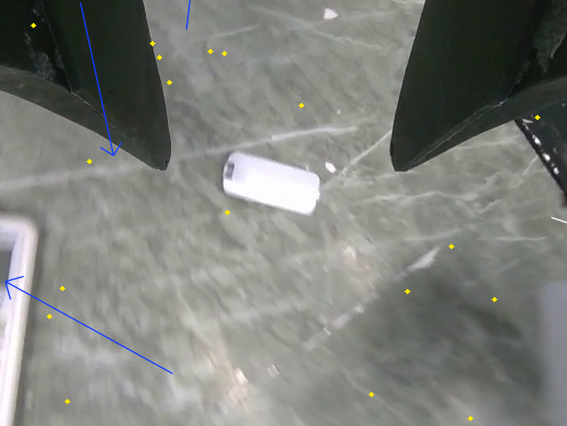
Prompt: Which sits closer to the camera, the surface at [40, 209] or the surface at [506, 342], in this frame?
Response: the surface at [40, 209]

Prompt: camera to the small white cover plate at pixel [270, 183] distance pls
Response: 27.1 centimeters

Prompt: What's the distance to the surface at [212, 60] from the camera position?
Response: 27.8 centimeters

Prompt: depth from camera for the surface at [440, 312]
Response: 28.6 centimeters

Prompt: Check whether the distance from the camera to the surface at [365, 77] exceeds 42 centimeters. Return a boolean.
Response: false

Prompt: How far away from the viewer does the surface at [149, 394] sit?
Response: 25.1 centimeters

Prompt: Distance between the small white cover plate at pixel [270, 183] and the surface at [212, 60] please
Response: 8.9 centimeters

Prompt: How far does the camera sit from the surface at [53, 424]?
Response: 24.1 centimeters

